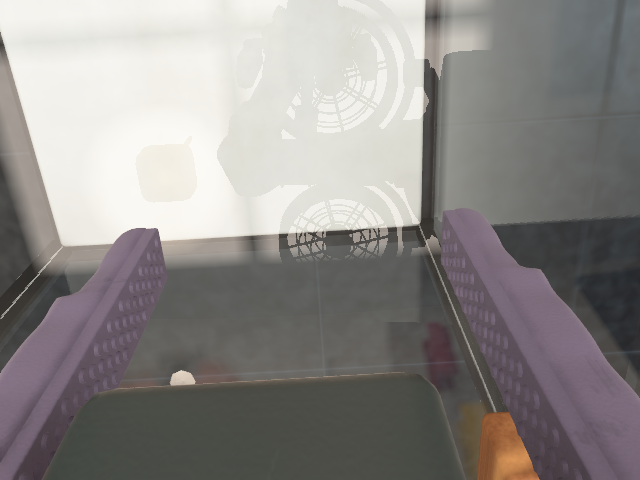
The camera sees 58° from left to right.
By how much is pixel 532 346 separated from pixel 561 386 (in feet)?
0.037

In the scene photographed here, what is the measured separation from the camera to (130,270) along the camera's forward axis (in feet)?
0.464

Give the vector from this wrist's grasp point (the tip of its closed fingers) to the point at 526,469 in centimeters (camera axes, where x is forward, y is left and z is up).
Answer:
(16.7, -12.5, -13.2)

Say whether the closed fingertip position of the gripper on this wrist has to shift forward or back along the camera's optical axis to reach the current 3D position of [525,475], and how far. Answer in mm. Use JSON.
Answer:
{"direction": "forward", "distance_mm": 163}

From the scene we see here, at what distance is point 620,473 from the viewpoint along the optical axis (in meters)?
0.077

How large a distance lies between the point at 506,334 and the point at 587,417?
0.027 meters

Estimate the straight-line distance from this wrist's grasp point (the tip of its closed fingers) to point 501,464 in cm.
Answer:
24.6

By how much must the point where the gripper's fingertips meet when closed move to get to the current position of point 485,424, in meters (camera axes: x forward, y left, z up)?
(0.204, -0.112, -0.118)

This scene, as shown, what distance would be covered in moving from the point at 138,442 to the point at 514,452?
349 mm

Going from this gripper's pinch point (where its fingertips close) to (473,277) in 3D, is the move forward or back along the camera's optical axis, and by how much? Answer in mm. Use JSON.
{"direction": "back", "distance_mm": 35}

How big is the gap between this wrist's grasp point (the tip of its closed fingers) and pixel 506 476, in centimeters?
24.3

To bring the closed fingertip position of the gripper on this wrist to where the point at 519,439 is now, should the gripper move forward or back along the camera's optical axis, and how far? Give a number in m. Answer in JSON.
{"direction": "forward", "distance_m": 0.187}

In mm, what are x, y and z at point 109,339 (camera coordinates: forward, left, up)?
(122, 44, -21)

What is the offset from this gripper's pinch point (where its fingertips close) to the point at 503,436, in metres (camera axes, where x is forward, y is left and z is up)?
(0.190, -0.119, -0.121)

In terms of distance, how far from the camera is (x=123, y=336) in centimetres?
13.0

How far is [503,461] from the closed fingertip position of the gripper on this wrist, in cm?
24.6

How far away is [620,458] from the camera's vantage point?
7.9 centimetres

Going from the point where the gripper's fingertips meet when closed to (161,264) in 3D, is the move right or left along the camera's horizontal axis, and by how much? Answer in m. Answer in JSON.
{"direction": "left", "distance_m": 0.040}

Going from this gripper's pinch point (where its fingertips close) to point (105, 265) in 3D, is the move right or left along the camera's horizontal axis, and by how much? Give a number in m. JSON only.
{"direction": "left", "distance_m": 0.049}

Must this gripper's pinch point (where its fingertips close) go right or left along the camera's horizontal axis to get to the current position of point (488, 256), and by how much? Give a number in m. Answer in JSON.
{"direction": "right", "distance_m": 0.045}
